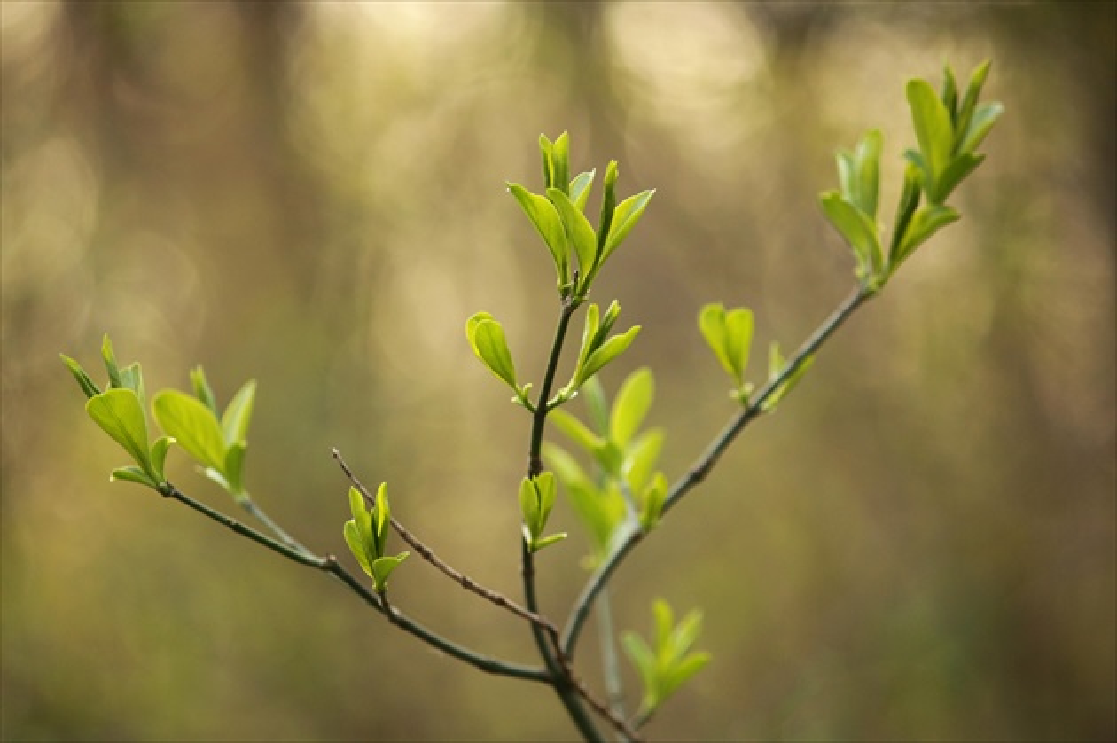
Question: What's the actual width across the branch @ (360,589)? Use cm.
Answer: 0.2 centimeters.

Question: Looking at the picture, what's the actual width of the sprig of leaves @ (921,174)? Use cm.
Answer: 2.4 centimeters.

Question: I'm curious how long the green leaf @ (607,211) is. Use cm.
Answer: 2.0 centimeters.

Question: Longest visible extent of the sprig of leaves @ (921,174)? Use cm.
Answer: 4.9 centimeters.

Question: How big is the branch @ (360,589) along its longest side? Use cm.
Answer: 7.6 centimeters.

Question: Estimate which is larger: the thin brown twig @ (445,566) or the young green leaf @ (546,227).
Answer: The thin brown twig.

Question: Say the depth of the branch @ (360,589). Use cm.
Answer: 24.1 centimeters.

